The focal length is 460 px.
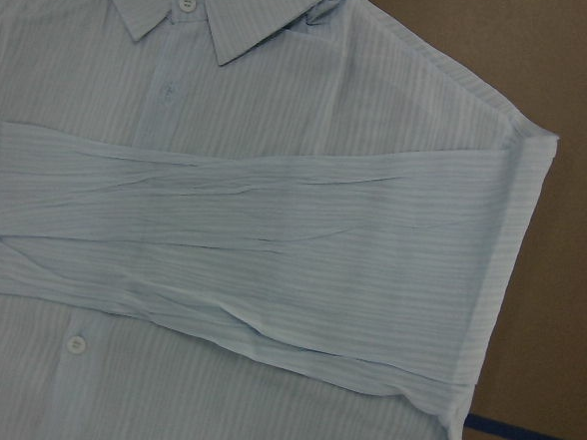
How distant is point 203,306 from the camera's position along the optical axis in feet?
1.040

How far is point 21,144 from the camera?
32.9 cm

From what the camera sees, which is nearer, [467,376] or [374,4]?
[467,376]

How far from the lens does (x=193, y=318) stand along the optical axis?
31.6 cm

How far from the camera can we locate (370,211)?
324 millimetres

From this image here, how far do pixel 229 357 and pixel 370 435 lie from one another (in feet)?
0.357

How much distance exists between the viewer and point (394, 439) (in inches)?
12.28

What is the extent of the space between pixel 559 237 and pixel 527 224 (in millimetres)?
32

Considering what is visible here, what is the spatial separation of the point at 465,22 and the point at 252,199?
7.87 inches

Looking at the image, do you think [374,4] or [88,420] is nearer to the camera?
[88,420]

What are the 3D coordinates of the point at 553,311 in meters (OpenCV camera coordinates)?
(0.177, 0.063, 0.318)

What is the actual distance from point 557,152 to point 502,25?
9.9 cm

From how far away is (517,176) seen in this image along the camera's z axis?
30.6cm

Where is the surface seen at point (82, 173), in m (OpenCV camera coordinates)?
(-0.151, -0.034, 0.328)

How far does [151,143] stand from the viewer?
33.1cm

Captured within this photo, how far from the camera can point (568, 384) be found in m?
0.314

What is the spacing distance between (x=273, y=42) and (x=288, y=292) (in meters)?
0.181

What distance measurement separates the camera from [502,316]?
12.54 inches

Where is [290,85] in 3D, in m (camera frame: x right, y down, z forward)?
(-0.003, -0.097, 0.332)

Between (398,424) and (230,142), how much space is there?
22.6cm
